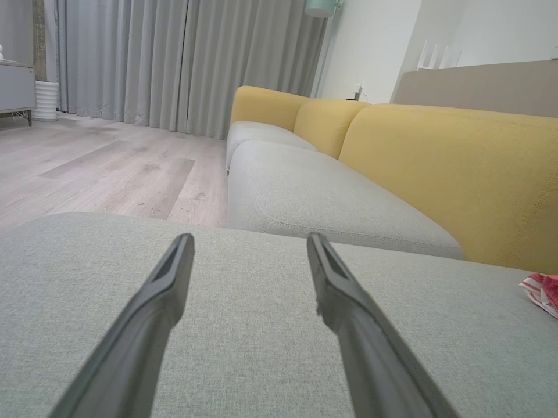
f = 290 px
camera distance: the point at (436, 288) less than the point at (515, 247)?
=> Yes.
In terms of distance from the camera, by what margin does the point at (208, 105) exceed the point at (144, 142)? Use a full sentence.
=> The depth of the point at (208, 105) exceeds that of the point at (144, 142) by 90.2 centimetres.
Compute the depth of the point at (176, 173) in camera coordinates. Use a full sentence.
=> In camera coordinates, the point at (176, 173) has a depth of 183.5 centimetres.
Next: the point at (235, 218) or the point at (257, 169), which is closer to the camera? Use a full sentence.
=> From the camera's viewpoint, the closer of the point at (235, 218) and the point at (257, 169) is the point at (235, 218).
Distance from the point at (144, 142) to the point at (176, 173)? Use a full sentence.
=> The vector from the point at (176, 173) to the point at (144, 142) has a length of 90.3 centimetres.
